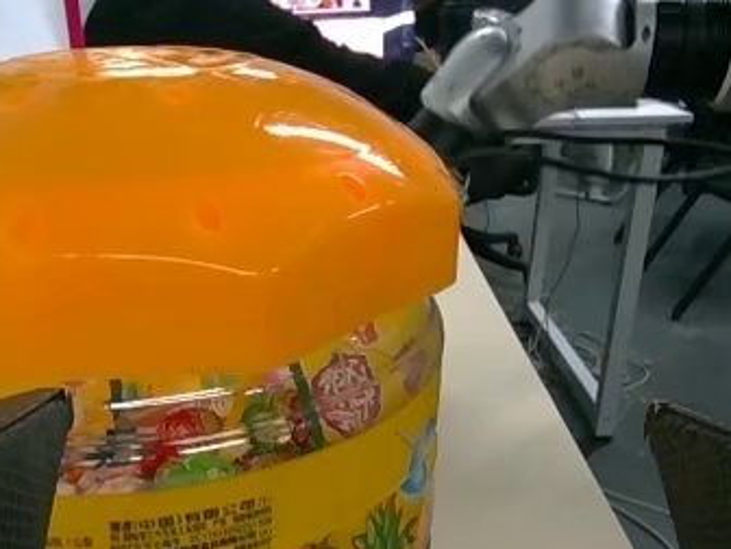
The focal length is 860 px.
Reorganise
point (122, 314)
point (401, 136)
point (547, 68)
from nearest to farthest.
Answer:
point (122, 314), point (401, 136), point (547, 68)

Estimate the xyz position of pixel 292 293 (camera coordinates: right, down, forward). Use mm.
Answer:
(-11, 3, 130)

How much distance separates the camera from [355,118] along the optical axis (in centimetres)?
16.4

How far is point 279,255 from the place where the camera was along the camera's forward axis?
0.13 m

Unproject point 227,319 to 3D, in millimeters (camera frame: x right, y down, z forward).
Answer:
(-21, 7, 126)

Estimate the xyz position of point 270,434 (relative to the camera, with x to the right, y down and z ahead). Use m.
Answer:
(-0.015, 0.025, 0.133)

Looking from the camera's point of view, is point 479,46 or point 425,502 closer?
point 425,502

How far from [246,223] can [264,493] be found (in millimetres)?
42

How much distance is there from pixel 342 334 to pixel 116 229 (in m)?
0.04

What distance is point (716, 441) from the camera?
90 millimetres

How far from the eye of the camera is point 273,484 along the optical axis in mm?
132

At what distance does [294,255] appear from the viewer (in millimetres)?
131

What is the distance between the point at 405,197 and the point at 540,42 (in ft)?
1.04

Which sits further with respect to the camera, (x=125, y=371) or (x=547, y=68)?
(x=547, y=68)

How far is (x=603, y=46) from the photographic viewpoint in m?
0.43

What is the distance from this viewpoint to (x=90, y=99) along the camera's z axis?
14.7cm

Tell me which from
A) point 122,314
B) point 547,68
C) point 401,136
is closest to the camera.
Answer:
point 122,314

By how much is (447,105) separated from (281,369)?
14.04 inches

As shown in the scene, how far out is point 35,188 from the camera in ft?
0.41

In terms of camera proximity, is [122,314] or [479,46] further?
[479,46]

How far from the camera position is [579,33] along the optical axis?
1.418ft
